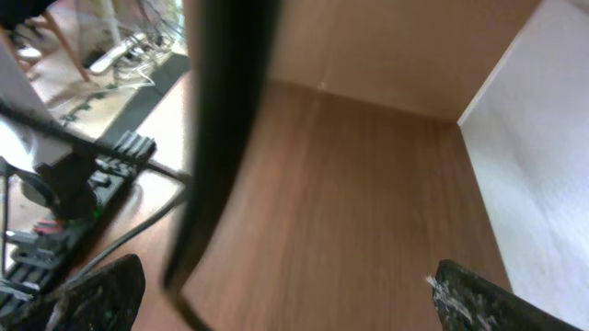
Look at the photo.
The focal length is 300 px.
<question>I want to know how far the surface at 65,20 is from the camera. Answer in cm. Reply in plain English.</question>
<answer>The range from the camera to the surface at 65,20 is 225.6 cm.</answer>
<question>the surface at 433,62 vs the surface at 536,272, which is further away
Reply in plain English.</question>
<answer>Between the surface at 433,62 and the surface at 536,272, the one lying at greater depth is the surface at 433,62.</answer>
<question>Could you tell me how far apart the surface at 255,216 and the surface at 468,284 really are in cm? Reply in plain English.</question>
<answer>A string stretched from the surface at 255,216 to the surface at 468,284 would measure 50.3 cm.</answer>
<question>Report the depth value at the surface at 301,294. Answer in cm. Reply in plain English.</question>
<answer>The estimated depth of the surface at 301,294 from the camera is 48.0 cm.</answer>
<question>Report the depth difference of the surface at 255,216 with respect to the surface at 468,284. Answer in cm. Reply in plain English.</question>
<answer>Depth-wise, the surface at 255,216 exceeds the surface at 468,284 by 48.6 cm.</answer>
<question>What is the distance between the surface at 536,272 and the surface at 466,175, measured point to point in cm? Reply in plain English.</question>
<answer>Straight-line distance, the surface at 536,272 to the surface at 466,175: 27.9 cm.</answer>
